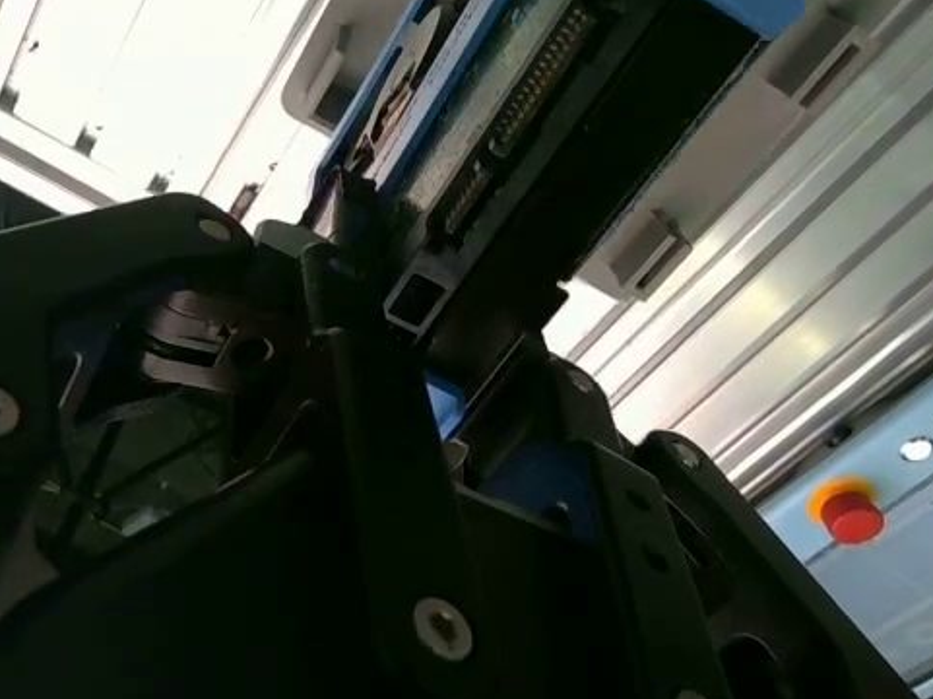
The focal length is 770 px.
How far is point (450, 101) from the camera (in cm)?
14.1
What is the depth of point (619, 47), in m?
0.105
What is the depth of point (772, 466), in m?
0.470
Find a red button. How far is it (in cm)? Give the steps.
Pixel: (850, 517)
Opposite edges: (839, 494), (866, 541)
Span in the image = sqrt((866 - 839)^2 + (541 - 494)^2) = 54 px
Real span ≈ 2.9 cm
Depth = focal length * real span / span in the image = 770 * 2.9 / 54 = 41.4 cm
